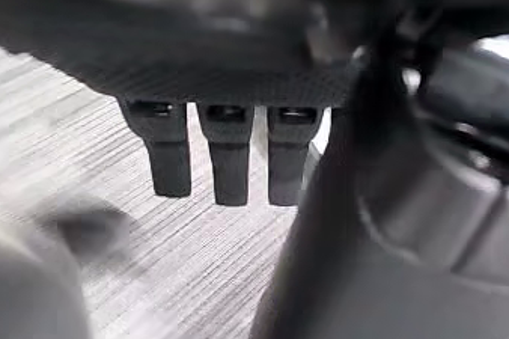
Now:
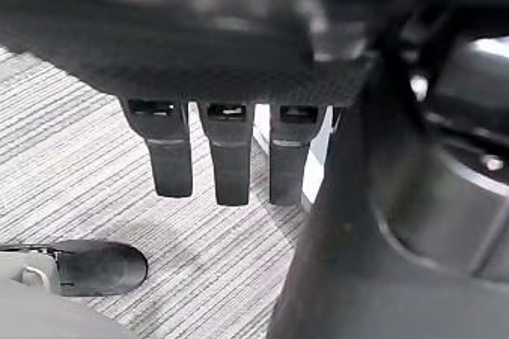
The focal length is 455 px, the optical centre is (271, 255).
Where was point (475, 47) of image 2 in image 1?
on the gripper
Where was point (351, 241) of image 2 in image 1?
on the gripper
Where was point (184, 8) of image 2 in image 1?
on the gripper
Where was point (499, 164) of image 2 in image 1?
on the gripper
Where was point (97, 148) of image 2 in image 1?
hidden
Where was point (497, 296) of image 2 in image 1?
on the gripper
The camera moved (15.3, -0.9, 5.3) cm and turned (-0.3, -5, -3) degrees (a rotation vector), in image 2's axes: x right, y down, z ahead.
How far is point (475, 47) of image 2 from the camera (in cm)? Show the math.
In image 1: it moves with the camera, so can't triangulate
Estimated depth ≈ 5.2 cm
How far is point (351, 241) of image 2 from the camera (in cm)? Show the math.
In image 1: it moves with the camera, so can't triangulate
Estimated depth ≈ 6.5 cm
